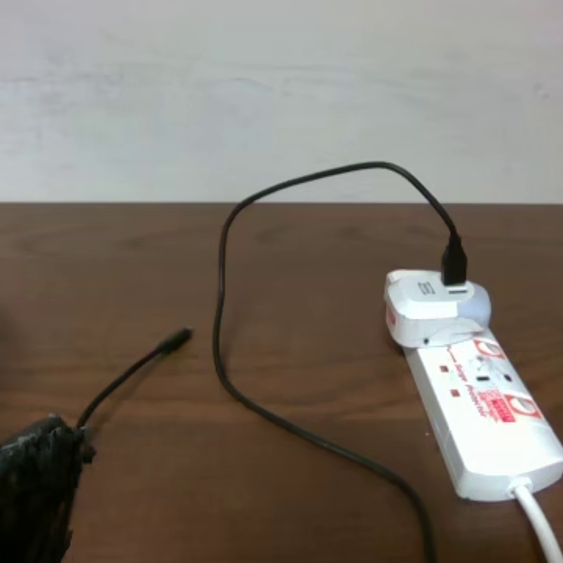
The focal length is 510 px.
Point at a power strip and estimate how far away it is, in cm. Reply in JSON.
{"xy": [499, 444], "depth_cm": 27.4}
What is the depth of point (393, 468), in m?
0.289
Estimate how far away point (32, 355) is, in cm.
37.3
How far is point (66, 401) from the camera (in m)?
0.334
